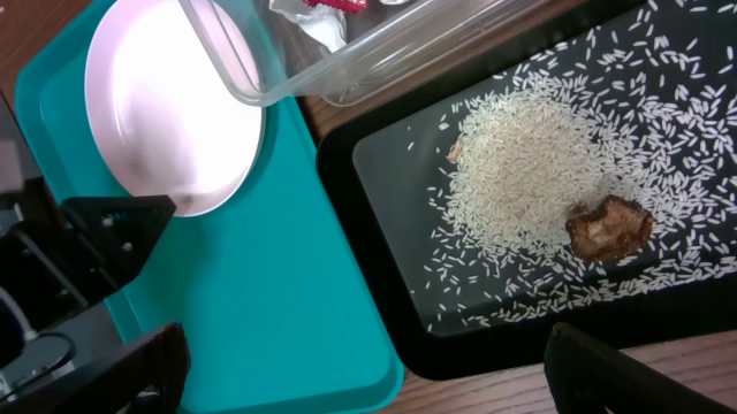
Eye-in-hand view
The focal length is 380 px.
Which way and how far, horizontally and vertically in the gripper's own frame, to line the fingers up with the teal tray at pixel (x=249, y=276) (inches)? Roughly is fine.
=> 4 in left, 5 in down
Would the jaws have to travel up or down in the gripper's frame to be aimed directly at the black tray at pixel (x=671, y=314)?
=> Down
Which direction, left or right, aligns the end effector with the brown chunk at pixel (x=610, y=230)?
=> Right
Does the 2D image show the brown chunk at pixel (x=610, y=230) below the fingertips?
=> No
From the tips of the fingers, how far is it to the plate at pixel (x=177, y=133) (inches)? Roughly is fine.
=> About 12 in
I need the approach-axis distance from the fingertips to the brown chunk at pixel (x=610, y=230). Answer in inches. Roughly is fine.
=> About 5 in
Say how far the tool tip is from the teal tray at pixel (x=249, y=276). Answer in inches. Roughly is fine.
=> About 11 in
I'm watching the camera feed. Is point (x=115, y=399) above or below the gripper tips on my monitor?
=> Below
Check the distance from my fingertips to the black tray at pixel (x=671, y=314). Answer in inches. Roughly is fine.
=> About 10 in
